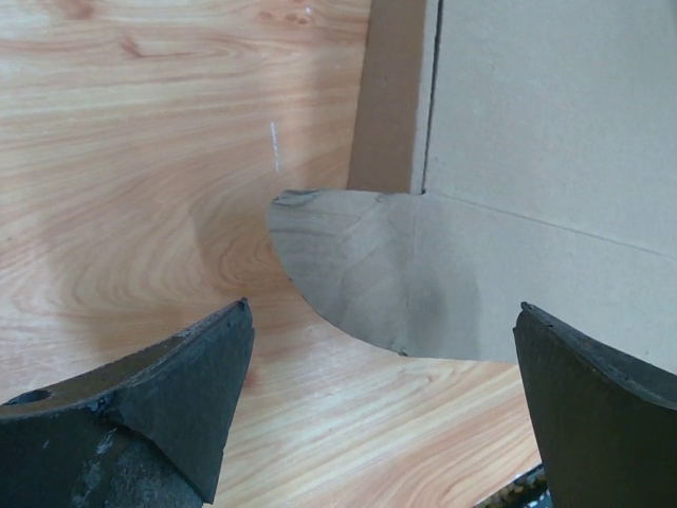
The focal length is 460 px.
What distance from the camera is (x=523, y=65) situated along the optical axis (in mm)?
189

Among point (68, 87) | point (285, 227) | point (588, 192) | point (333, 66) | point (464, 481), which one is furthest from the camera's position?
point (464, 481)

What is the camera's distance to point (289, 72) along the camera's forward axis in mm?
215

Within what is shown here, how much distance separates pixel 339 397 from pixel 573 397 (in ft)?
0.450

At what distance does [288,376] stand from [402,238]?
9.0 centimetres

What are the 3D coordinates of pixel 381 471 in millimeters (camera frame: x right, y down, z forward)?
(22, 109, 226)

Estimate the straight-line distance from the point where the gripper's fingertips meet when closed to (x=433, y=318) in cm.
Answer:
2.6

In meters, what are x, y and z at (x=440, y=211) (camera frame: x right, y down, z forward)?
(0.038, -0.016, 0.167)

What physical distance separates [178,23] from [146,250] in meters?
0.095

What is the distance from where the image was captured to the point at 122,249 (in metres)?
0.187

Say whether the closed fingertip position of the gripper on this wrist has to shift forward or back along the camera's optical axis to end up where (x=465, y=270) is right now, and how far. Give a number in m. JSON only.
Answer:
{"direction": "forward", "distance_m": 0.023}

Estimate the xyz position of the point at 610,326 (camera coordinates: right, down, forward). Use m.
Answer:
(0.131, 0.035, 0.206)

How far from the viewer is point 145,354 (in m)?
0.102

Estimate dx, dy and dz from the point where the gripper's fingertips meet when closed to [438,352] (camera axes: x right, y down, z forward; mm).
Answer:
(22, 17, 16)

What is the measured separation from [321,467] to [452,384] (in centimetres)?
8.1

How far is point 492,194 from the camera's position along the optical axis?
17.8 cm

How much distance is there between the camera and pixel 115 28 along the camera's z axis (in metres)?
0.188

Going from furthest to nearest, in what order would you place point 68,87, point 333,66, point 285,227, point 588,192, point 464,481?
point 464,481, point 333,66, point 588,192, point 68,87, point 285,227

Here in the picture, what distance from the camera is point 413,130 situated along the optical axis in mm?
168

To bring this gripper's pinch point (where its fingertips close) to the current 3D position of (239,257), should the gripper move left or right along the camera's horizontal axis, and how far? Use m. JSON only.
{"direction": "left", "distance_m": 0.057}

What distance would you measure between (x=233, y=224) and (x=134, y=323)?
0.055 metres

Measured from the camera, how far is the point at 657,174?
0.226 metres

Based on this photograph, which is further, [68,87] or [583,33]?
[583,33]

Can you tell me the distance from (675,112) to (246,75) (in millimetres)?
229

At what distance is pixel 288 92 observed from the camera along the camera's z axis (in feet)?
0.703

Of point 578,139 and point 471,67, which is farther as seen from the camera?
point 578,139
